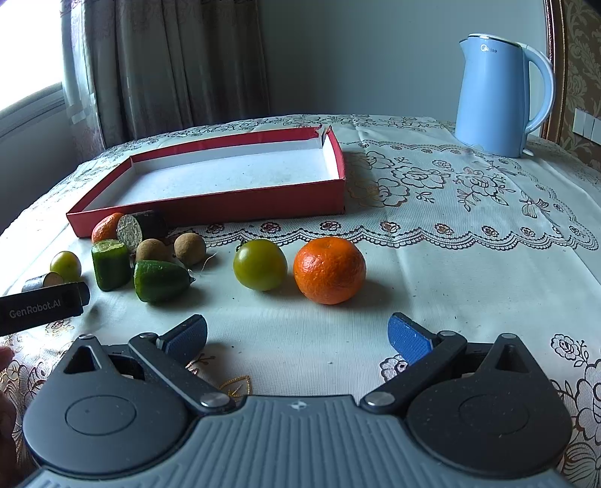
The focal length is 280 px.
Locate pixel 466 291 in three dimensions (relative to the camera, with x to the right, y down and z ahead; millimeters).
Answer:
(119, 30, 172)

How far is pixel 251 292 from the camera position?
7.39 inches

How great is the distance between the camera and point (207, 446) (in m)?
0.041

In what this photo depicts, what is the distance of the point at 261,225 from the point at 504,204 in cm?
27.8

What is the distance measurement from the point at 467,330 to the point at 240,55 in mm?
1345

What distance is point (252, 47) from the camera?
1085 millimetres

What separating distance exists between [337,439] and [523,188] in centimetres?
41.0

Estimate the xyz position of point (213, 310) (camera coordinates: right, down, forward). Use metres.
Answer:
(-0.055, 0.040, 0.176)

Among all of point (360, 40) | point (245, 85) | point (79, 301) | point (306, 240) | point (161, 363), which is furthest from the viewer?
point (245, 85)

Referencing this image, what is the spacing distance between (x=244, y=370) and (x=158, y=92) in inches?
38.08

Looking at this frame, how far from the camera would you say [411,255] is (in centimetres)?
20.6

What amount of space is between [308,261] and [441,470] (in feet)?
0.443

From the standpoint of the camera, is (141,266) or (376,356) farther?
(141,266)

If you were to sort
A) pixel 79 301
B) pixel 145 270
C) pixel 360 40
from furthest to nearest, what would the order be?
pixel 360 40
pixel 145 270
pixel 79 301

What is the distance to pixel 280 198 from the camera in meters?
0.243

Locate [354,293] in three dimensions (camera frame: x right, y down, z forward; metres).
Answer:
(0.034, 0.026, 0.165)

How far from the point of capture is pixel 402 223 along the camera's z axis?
0.788ft

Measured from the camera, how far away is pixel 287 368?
140 mm

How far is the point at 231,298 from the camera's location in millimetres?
184

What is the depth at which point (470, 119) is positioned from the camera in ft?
1.362

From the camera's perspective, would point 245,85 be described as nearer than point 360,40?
No

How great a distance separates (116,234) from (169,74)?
0.858 m
